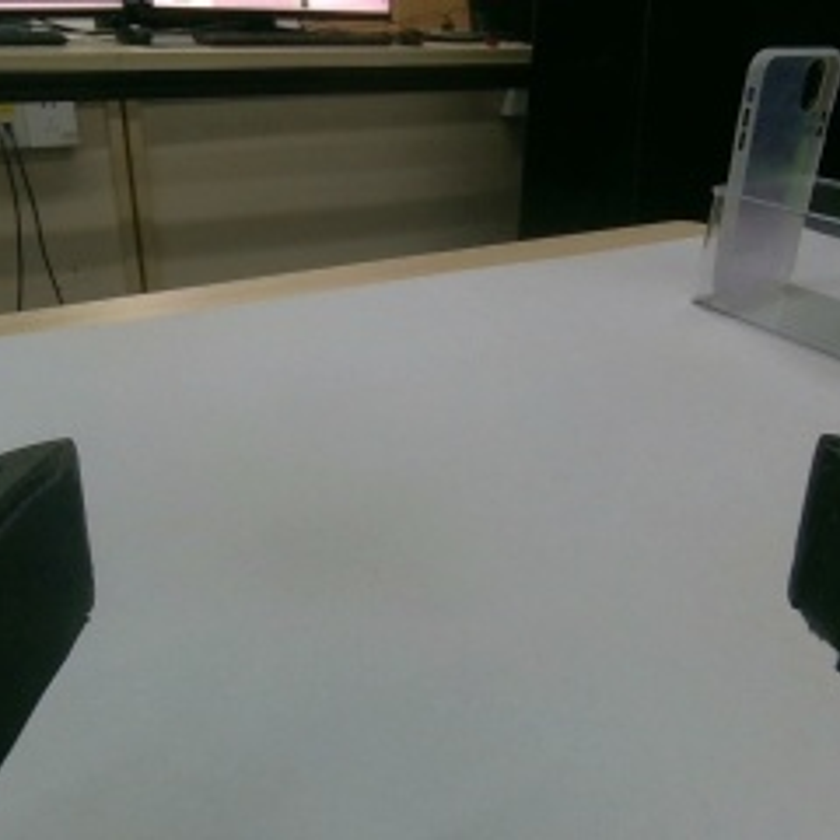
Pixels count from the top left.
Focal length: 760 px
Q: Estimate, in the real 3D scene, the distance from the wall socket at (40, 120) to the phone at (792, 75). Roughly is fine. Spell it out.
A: forty-eight inches
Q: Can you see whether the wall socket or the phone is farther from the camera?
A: the wall socket
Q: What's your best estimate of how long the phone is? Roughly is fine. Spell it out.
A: six inches
